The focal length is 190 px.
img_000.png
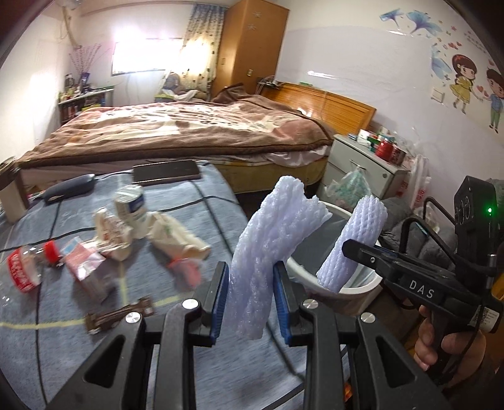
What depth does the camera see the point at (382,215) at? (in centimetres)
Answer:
17.3
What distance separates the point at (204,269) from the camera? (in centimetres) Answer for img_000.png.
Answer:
24.2
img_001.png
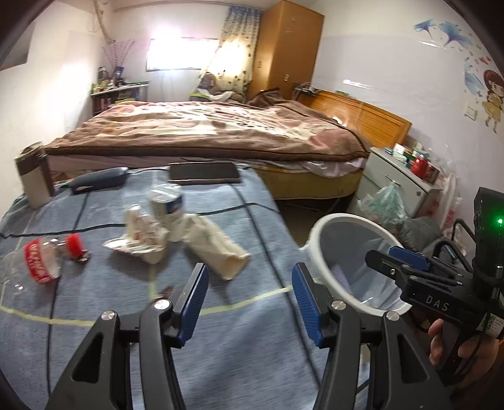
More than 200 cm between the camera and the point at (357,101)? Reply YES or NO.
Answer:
NO.
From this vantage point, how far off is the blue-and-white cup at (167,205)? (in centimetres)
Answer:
23.4
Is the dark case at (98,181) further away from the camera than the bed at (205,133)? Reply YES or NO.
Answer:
NO.
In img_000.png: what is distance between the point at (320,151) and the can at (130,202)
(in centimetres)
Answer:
100.6
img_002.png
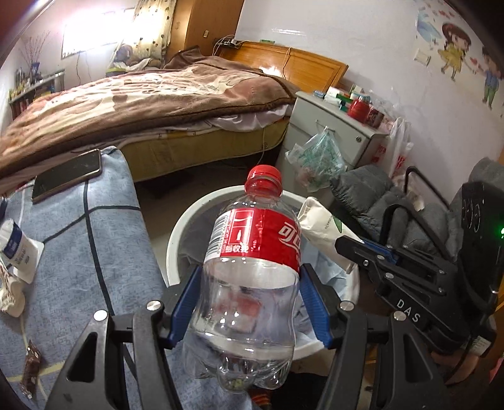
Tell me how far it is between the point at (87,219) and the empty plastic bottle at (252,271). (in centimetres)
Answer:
22.4
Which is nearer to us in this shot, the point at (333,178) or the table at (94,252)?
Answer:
table at (94,252)
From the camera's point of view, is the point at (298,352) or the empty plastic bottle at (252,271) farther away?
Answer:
point at (298,352)
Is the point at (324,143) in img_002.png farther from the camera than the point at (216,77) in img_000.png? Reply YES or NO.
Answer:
NO.
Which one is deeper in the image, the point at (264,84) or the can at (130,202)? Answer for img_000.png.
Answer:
point at (264,84)
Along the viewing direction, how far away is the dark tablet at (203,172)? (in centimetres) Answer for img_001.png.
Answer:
40.5
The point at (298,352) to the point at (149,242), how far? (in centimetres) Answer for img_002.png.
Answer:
20.9
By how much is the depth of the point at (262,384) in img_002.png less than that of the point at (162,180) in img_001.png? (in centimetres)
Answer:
29.5
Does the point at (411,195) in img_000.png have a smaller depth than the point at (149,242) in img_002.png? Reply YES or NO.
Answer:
NO.
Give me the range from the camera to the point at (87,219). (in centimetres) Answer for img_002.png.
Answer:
18.1
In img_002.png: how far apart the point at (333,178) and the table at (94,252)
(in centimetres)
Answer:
53.2
